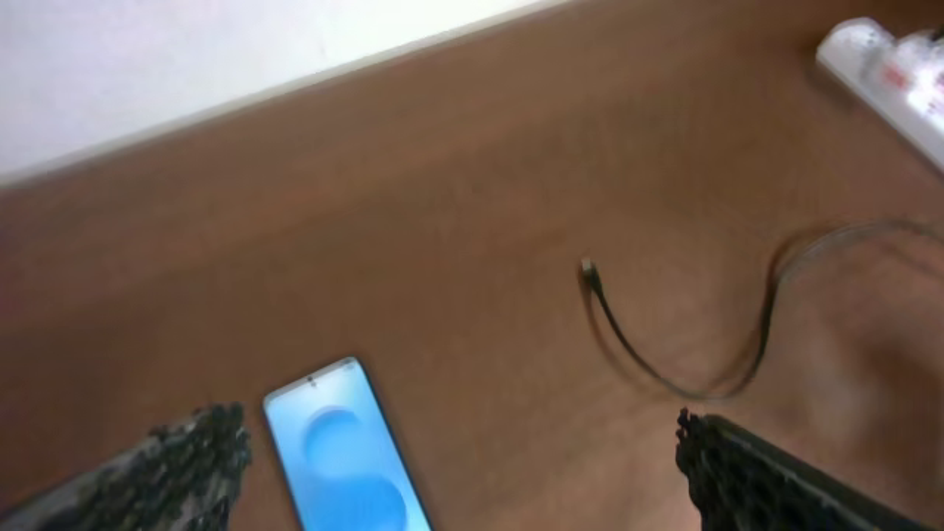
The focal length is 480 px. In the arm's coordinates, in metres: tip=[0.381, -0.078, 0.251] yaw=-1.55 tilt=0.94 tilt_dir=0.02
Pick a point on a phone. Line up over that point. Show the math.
Phone: pixel (351, 488)
Where the gripper would land: (468, 494)
Error right in the picture ≈ -0.079 m
Error up in the picture ≈ 0.002 m
Picture right, in the arm's axes = (cos(yaw), sin(yaw)) = (cos(-1.55), sin(-1.55)) = (0.021, -1.000)
Picture up, in the arm's axes = (-sin(yaw), cos(yaw)) = (1.000, 0.021)
Move = error right · picture right + error up · picture up = -0.079 · (0.021, -1.000) + 0.002 · (1.000, 0.021) = (0.000, 0.079) m
Target = tip + move = (0.381, -0.078) + (0.000, 0.079) = (0.381, 0.001) m
Distance to move = √(0.000² + 0.079²) = 0.079 m
Lined up to begin with (within 0.02 m)? 0.079 ≥ 0.02, so no
